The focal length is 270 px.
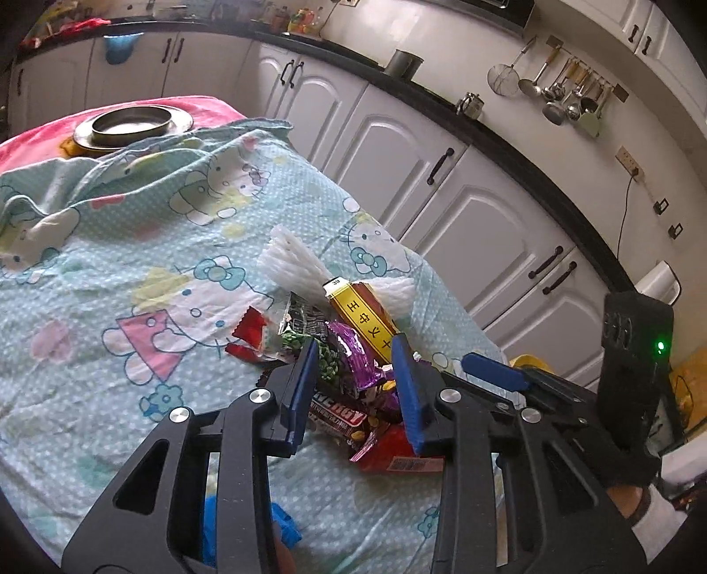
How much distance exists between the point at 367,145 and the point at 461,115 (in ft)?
1.606

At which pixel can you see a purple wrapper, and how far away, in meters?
[354,358], 0.142 meters

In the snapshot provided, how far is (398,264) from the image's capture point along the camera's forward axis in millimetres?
307

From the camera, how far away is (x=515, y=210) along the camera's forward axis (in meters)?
0.605

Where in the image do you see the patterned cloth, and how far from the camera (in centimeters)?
(133, 265), 15.5 centimeters

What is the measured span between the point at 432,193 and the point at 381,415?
0.713 meters

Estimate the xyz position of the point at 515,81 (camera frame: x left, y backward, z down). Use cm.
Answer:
(-71.0, -78.5, -87.8)

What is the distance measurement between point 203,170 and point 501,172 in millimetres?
672

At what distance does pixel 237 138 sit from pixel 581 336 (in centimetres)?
92.0

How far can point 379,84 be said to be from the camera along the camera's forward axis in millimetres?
689

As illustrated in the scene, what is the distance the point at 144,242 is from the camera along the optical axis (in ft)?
0.563

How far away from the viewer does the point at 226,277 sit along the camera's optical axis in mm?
194

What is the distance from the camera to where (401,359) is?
10.3cm

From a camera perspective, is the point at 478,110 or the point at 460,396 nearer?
the point at 460,396

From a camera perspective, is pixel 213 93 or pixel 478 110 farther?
pixel 213 93

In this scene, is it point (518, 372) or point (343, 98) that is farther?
point (343, 98)

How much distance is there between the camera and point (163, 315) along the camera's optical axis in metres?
0.149

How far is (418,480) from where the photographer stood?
0.506 ft

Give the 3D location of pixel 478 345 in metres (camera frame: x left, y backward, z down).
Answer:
(-0.146, -0.289, 0.074)
